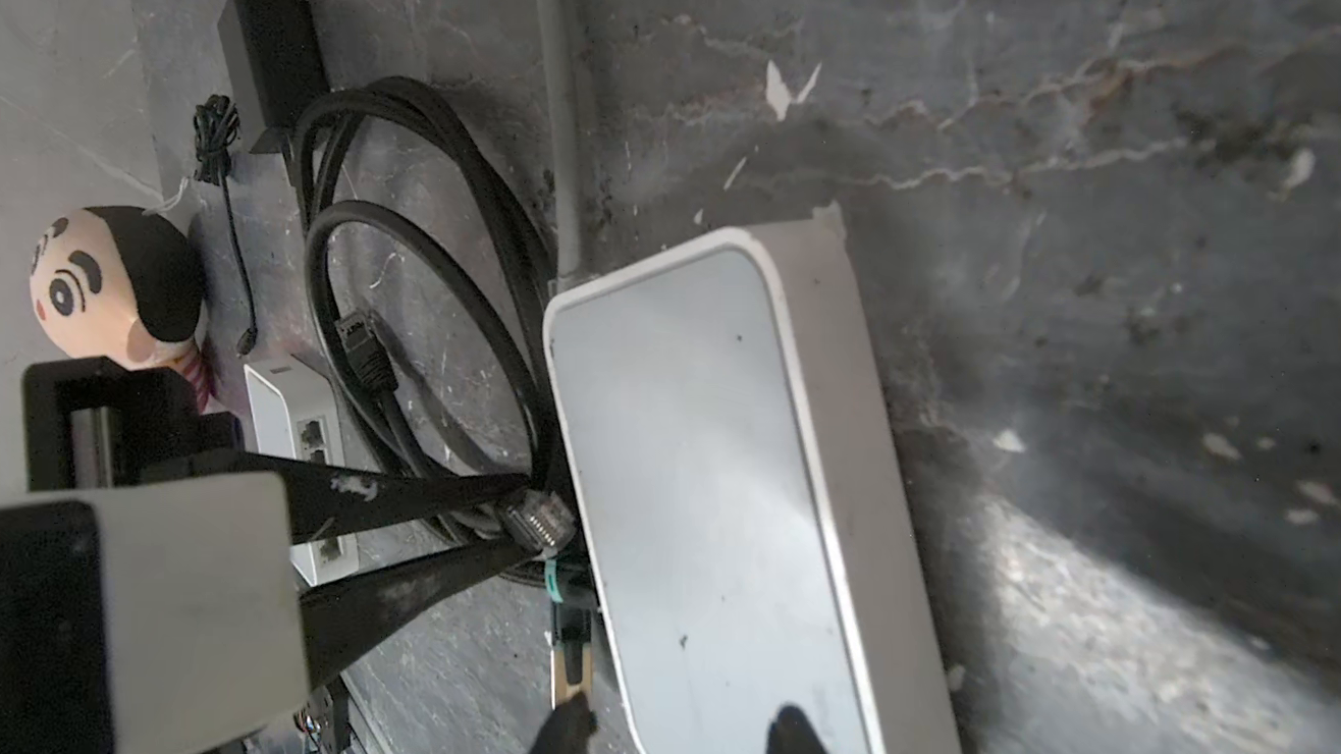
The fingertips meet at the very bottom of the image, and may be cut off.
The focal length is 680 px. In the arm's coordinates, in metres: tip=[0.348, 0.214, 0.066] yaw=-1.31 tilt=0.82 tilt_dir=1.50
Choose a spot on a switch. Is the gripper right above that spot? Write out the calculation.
Switch: at (725, 493)
Where the gripper would land: (802, 631)
Gap right in the image ≈ -0.017 m
Gap up in the image ≈ 0.018 m
Image right, in the arm's axes = (cos(yaw), sin(yaw)) = (cos(-1.31), sin(-1.31)) = (0.258, -0.966)
Image up, in the arm's axes = (-sin(yaw), cos(yaw)) = (0.966, 0.258)
Move = gap right × image right + gap up × image up = -0.017 × (0.258, -0.966) + 0.018 × (0.966, 0.258) = (0.013, 0.021) m
Goal = tip + move = (0.348, 0.214) + (0.013, 0.021) = (0.361, 0.235) m
Length of the move = √(0.013² + 0.021²) = 0.025 m
Lined up (within 0.02 m)? 0.025 ≥ 0.02, so no
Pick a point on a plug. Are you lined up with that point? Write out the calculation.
Plug: at (536, 519)
Where the gripper would land: (802, 631)
Gap right in the image ≈ -0.087 m
Gap up in the image ≈ -0.013 m, ignoring height (the point only appears above the landing spot because of the viewpoint)
Image right, in the arm's axes = (cos(yaw), sin(yaw)) = (cos(-1.31), sin(-1.31)) = (0.258, -0.966)
Image up, in the arm's axes = (-sin(yaw), cos(yaw)) = (0.966, 0.258)
Move = gap right × image right + gap up × image up = -0.087 × (0.258, -0.966) + (-0.013) × (0.966, 0.258) = (-0.035, 0.081) m
Goal = tip + move = (0.348, 0.214) + (-0.035, 0.081) = (0.313, 0.295) m
Length of the move = √((-0.035)² + 0.081²) = 0.088 m
Lined up (within 0.02 m)? 0.088 ≥ 0.02, so no
